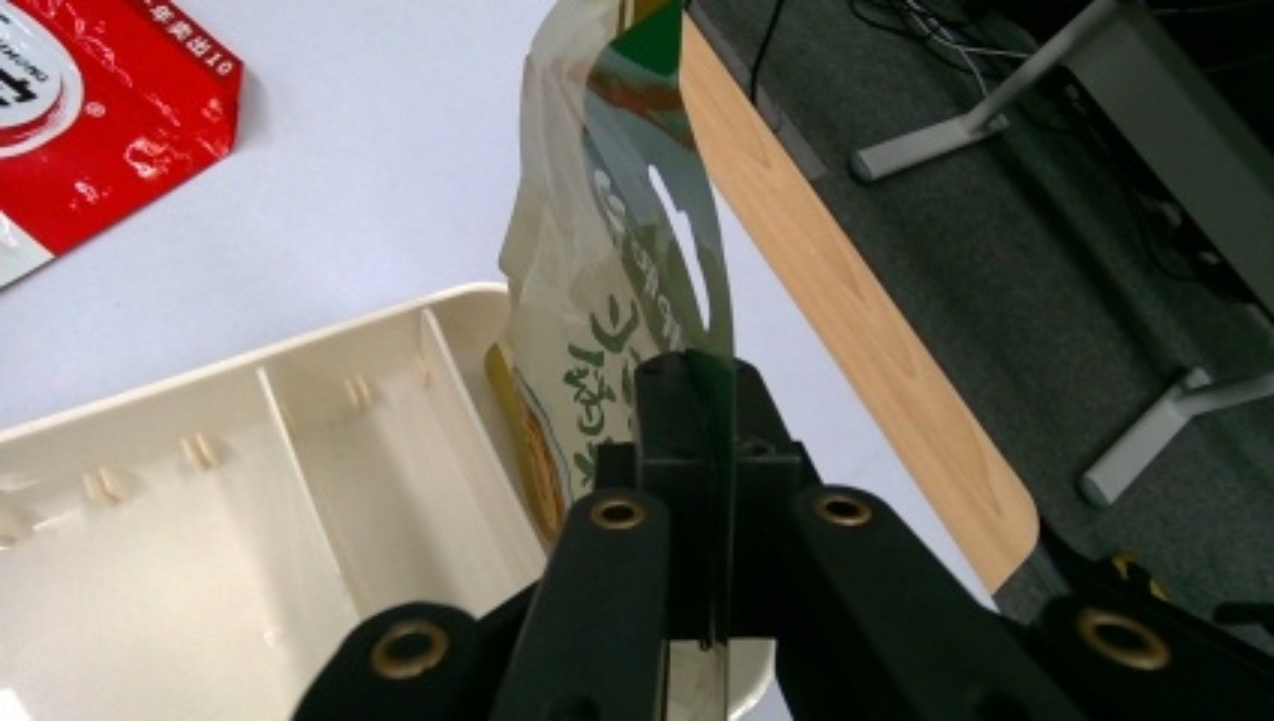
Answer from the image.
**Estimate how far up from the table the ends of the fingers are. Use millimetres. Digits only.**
156

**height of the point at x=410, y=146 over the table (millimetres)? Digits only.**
0

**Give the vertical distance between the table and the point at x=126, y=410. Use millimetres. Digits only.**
49

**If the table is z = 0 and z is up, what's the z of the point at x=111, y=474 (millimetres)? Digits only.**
17

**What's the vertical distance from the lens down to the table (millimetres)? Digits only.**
252

